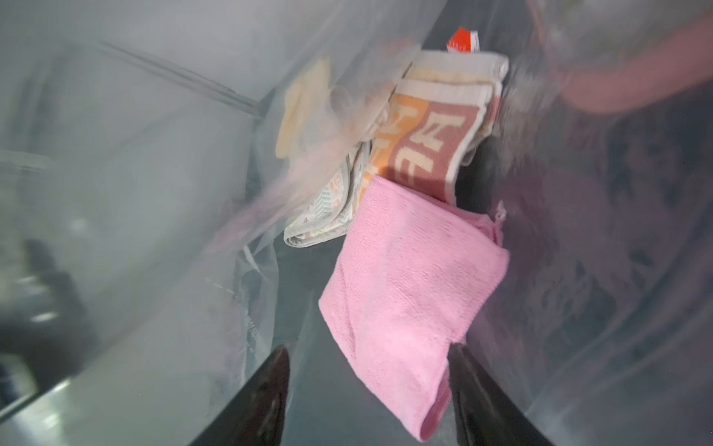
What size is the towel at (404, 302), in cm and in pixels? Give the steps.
Actual span ≈ 15.0 cm
Opposite edges: (368, 388), (447, 204)
Span in pixels = √((447 − 368)² + (388 − 204)²) = 200 px
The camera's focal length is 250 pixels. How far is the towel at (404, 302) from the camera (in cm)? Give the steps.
Depth = focal length × actual span / span in pixels = 250 × 15.0 / 200 = 18.8 cm
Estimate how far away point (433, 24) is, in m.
0.291
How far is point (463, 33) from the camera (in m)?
0.253
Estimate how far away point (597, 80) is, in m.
0.174
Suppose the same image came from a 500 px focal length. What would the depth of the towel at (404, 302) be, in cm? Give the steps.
Depth = focal length × actual span / span in pixels = 500 × 15.0 / 200 = 37.5 cm
